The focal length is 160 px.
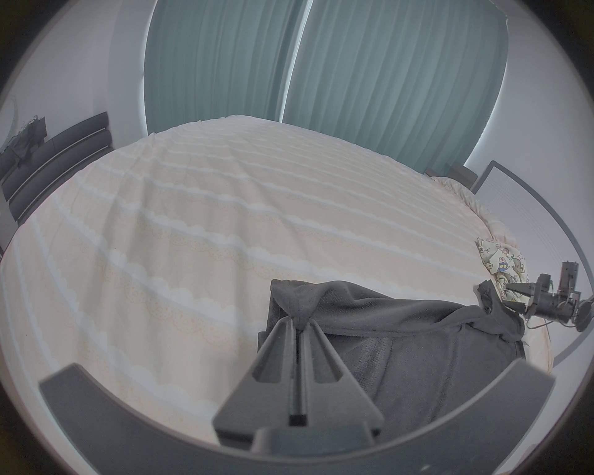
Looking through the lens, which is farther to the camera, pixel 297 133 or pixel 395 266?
pixel 297 133

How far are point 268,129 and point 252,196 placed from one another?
0.611 m

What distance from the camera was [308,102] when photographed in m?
1.013

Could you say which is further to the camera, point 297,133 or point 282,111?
point 282,111

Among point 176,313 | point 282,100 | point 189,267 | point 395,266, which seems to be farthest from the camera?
point 282,100

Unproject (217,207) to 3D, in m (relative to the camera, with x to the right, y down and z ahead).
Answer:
(-0.110, -0.043, 0.211)

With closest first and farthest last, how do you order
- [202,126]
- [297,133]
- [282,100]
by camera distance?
[202,126] → [297,133] → [282,100]

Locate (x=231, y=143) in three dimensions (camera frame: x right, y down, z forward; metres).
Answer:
(-0.193, -0.285, 0.423)

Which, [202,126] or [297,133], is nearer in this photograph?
[202,126]

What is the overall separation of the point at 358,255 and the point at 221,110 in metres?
1.607

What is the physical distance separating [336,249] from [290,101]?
1353 mm

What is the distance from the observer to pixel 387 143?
1138 millimetres

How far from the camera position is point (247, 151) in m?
0.389

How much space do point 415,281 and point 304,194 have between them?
232 millimetres

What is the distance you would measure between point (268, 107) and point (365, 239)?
1380 millimetres

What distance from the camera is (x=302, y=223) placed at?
0.228m

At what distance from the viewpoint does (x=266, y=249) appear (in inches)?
7.11

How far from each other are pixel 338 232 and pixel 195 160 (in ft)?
1.100

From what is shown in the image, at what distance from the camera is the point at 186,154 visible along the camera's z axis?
31.9cm

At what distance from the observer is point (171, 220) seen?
175 mm

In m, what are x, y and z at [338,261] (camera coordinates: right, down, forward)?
(0.053, 0.029, 0.193)

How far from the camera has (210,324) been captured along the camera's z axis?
11.3 centimetres

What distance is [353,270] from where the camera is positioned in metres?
0.188
